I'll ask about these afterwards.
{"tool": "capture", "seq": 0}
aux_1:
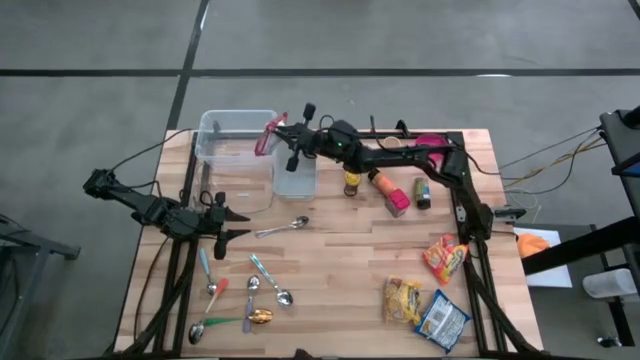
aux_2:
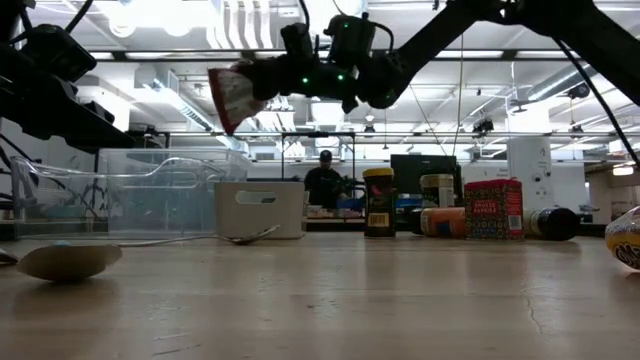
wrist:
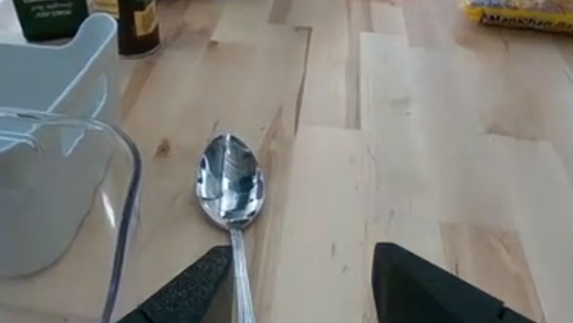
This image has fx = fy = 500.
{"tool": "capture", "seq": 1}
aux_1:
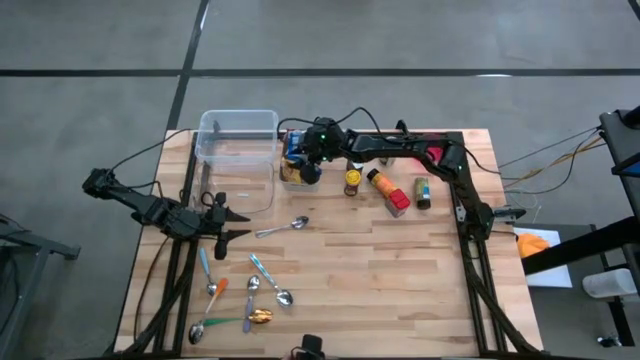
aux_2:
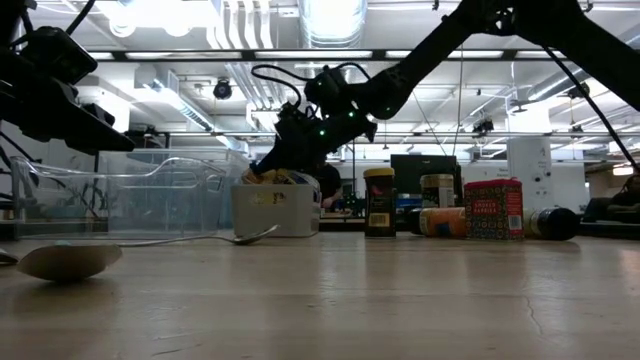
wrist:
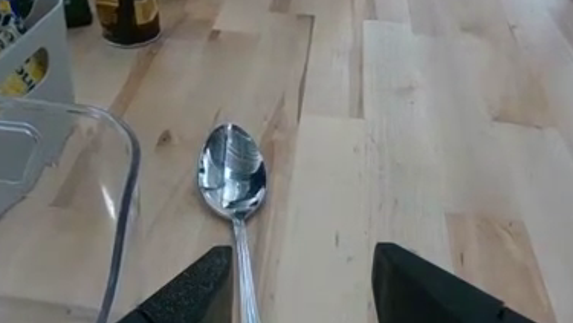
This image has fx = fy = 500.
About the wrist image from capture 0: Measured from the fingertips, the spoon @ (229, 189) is 16.5 centimeters away.
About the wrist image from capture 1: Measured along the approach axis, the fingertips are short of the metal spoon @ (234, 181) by 15.6 centimeters.
